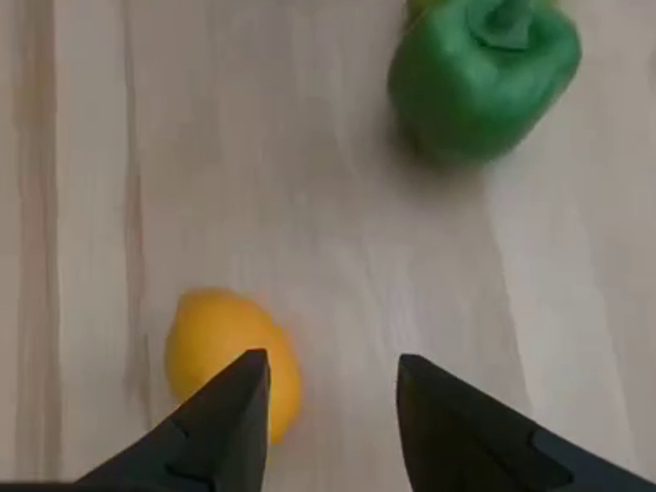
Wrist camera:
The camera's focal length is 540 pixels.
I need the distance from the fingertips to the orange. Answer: It's 127 mm.
